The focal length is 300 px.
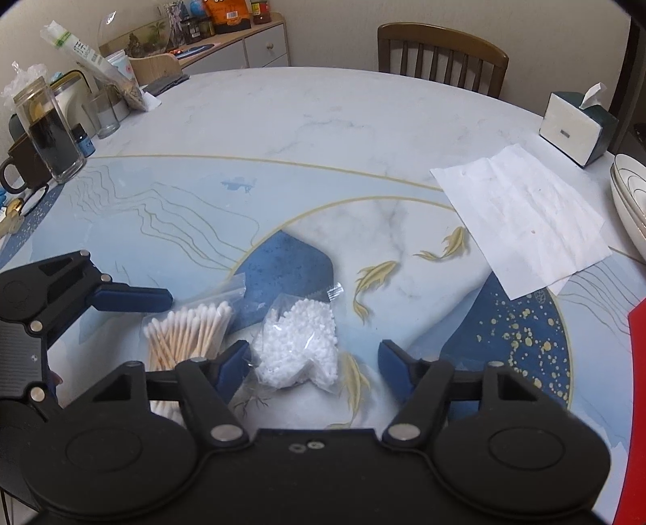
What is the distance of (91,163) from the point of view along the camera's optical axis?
34.7 cm

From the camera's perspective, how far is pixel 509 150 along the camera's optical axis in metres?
0.27

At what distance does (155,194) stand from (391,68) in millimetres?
1011

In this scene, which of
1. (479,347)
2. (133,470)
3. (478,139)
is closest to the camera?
(133,470)

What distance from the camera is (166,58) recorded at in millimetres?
496

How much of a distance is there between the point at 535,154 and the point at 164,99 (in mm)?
621

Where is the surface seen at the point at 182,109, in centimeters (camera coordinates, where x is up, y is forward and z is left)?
(27.1, 40.0, 22.0)

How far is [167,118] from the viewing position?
0.39 m

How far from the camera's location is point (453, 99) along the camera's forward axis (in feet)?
1.17

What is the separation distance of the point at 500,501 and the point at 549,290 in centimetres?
20.8

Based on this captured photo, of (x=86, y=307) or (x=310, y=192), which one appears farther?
(x=310, y=192)

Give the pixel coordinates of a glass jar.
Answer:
[49,129]

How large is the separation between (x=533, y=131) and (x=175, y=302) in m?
0.48

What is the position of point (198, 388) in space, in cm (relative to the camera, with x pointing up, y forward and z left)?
(-3.2, 7.6, 3.4)

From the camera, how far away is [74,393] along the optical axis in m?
0.16

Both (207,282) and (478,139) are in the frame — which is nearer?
(207,282)

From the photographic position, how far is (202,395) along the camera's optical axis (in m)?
0.07

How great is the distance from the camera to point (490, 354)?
159 mm
